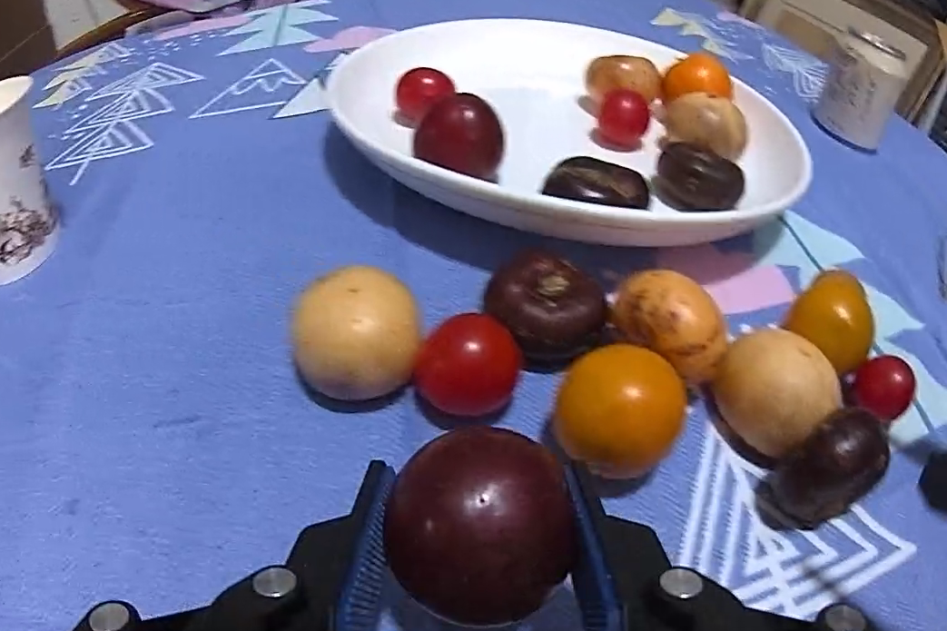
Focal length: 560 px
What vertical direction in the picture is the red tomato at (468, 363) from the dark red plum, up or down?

up

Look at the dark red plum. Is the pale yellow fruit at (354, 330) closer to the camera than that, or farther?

farther

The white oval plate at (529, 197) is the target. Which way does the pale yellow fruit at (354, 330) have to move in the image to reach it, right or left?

right

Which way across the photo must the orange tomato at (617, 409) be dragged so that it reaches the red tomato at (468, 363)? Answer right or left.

left

